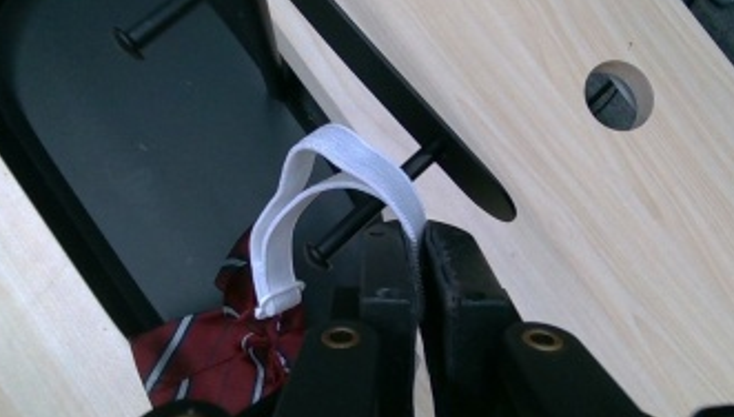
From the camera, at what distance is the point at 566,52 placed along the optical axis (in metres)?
0.331

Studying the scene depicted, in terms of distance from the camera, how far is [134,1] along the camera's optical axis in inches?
11.88

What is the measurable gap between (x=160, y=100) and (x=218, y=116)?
0.036m

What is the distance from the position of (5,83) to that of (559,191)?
34.9cm

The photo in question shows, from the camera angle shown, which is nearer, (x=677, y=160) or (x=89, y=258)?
(x=89, y=258)

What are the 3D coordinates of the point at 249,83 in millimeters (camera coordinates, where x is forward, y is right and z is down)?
(302, -73, -78)

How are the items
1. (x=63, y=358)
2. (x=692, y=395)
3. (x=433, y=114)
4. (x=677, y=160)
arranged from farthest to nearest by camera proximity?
(x=677, y=160) > (x=692, y=395) > (x=63, y=358) > (x=433, y=114)

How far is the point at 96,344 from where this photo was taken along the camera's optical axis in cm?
27.1

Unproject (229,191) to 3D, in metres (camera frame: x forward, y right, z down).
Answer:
(0.291, -0.083, -0.010)

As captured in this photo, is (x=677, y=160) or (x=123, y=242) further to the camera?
(x=677, y=160)

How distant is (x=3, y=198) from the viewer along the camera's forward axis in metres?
0.278

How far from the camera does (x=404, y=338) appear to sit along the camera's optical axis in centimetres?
7.6

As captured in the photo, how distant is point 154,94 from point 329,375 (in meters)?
0.280

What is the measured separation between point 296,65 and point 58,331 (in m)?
0.211

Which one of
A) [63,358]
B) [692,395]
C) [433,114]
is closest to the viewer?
[433,114]

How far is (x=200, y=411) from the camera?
0.058 meters

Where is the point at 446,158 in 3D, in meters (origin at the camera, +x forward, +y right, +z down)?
(0.107, 0.017, -0.011)

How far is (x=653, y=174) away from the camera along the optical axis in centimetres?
32.4

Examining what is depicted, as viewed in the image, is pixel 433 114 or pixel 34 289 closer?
pixel 433 114

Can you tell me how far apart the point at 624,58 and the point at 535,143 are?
0.092 metres

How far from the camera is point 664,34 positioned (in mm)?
342

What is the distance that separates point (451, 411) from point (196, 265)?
0.236 m

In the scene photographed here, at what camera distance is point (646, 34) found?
1.116 ft
